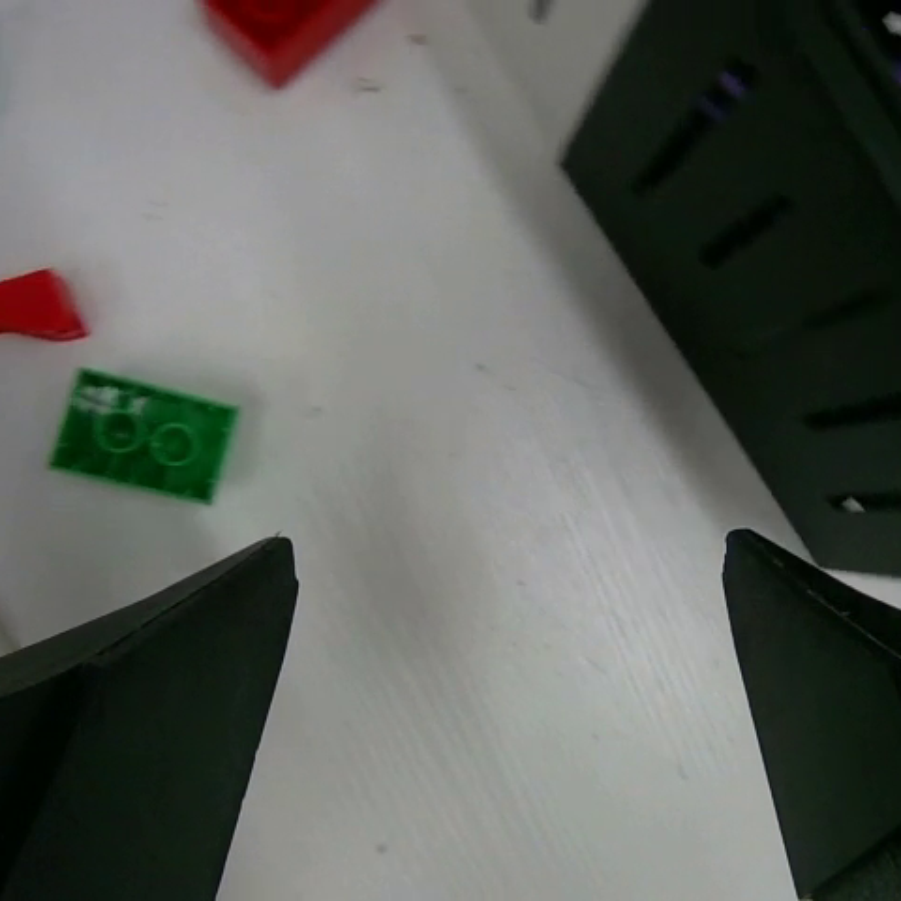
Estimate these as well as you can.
1. From the camera's view, does the small green lego at column 128, row 432 sit left or right of the gripper?
Left
2. From the camera's perspective, does the small red lego at column 29, row 305 sit right or left of the hand?
Left
